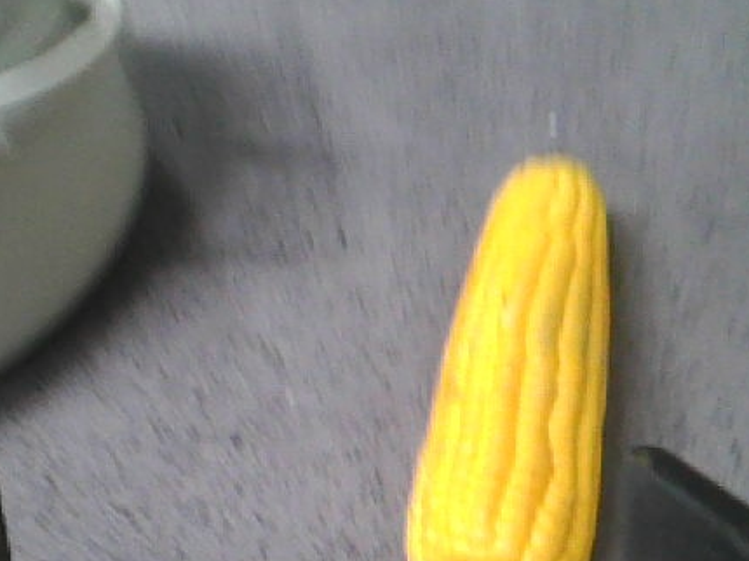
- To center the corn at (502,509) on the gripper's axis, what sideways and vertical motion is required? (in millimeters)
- Right: 50 millimeters; down: 59 millimeters
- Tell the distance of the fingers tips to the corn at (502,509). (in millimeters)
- Around 114 millimeters
